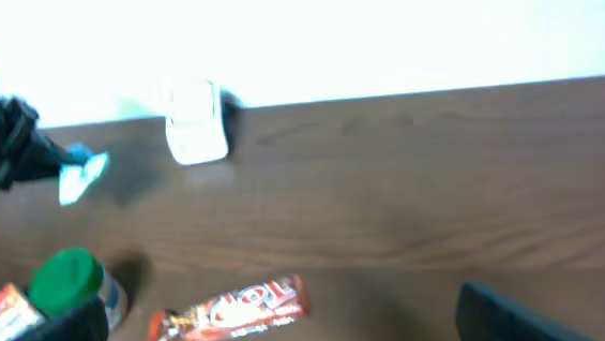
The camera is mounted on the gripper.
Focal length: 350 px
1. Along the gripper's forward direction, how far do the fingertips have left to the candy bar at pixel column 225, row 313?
Roughly 7.9in
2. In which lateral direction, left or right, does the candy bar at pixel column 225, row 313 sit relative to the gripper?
Left
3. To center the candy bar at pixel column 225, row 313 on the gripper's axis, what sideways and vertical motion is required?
Left 2.0in and down 7.6in
